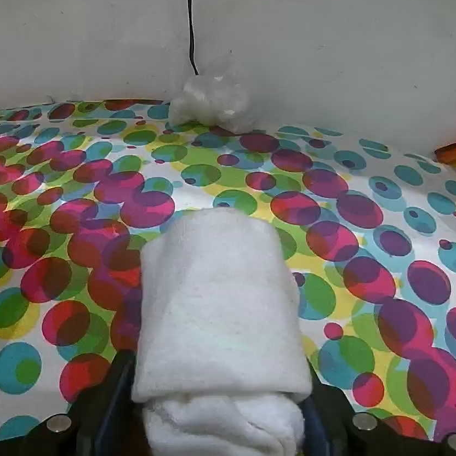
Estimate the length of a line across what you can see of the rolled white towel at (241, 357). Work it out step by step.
Actual size ≈ 4.7 cm
Edges: (137, 351), (307, 362)
Size in pixels = sqrt((307 - 137)^2 + (362 - 351)^2) = 170 px
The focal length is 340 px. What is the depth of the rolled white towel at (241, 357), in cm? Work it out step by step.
Distance = focal length * actual size / size in pixels = 340 * 4.7 / 170 = 9.4 cm
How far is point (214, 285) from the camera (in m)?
0.091
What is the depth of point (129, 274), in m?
0.153
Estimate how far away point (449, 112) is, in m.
0.191
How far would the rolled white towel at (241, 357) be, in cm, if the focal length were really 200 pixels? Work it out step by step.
Distance = focal length * actual size / size in pixels = 200 * 4.7 / 170 = 5.5 cm
